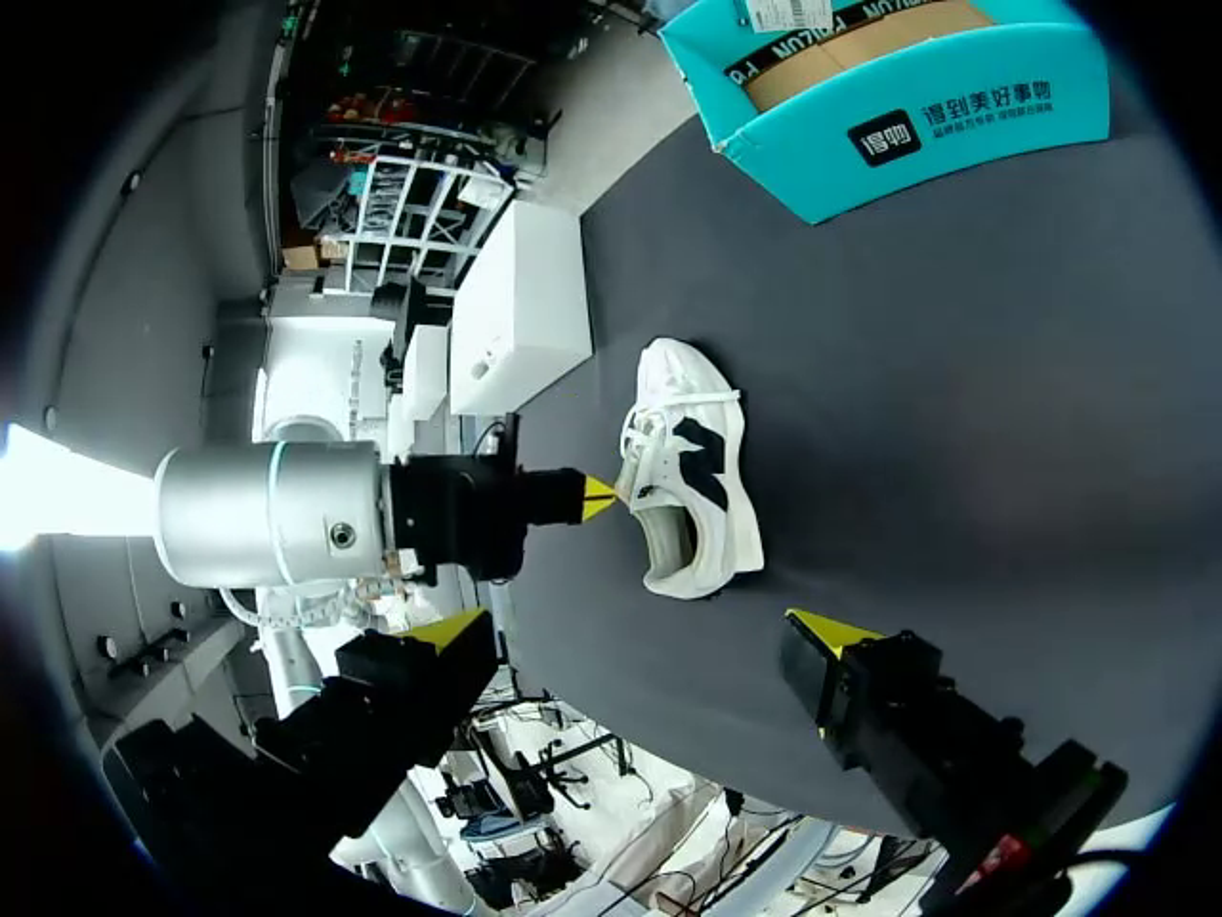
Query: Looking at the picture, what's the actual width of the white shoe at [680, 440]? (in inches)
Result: 5.0 inches
